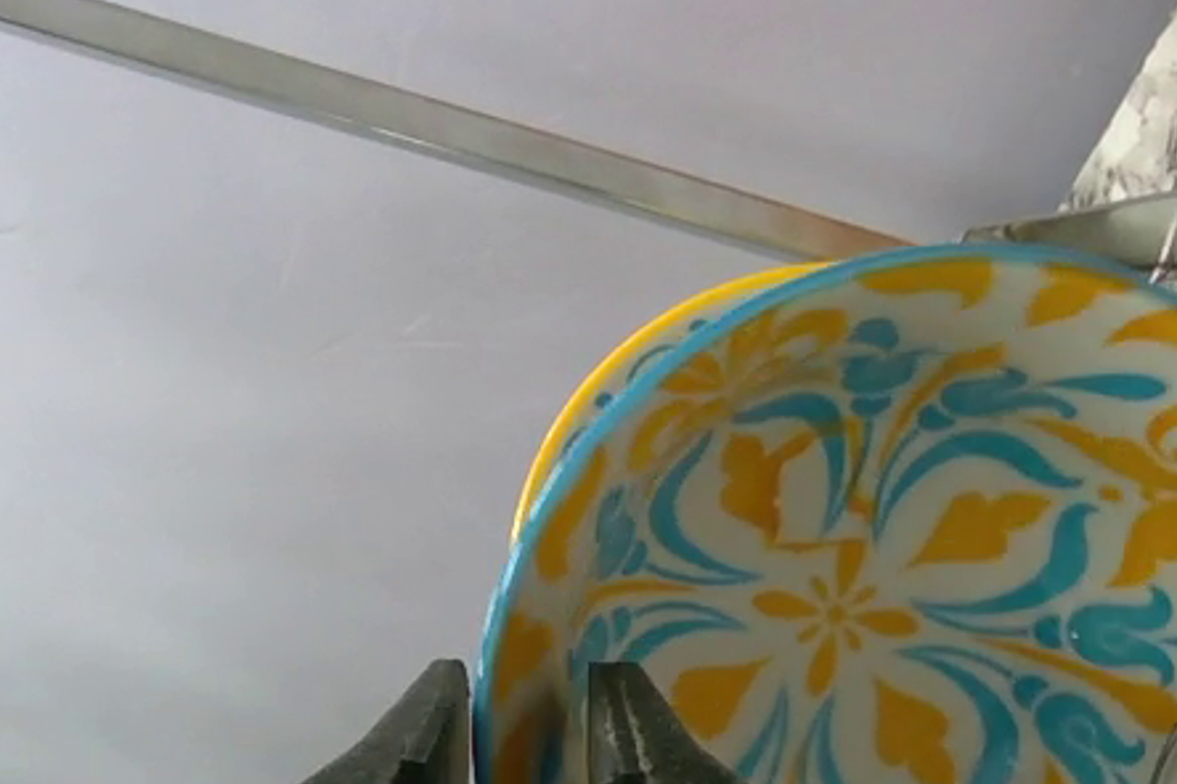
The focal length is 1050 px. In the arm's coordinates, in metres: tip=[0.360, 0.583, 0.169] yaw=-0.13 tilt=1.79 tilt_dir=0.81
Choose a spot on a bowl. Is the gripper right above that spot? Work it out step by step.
Bowl: pixel (929, 528)
Where the gripper would land: (547, 681)
Offset right in the picture: about 0.037 m
Offset up in the picture: about 0.025 m
Picture right, in the arm's axes = (cos(yaw), sin(yaw)) = (cos(-0.13), sin(-0.13)) = (0.992, -0.130)
Picture up, in the arm's axes = (-sin(yaw), cos(yaw)) = (0.130, 0.992)
Move = offset right * picture right + offset up * picture up = 0.037 * (0.992, -0.130) + 0.025 * (0.130, 0.992) = (0.040, 0.020) m
Target = tip + move = (0.360, 0.583) + (0.040, 0.020) = (0.400, 0.603) m
Distance to move = sqrt(0.040^2 + 0.020^2) = 0.045 m
Lined up (within 0.02 m)? 0.045 >= 0.02, so no
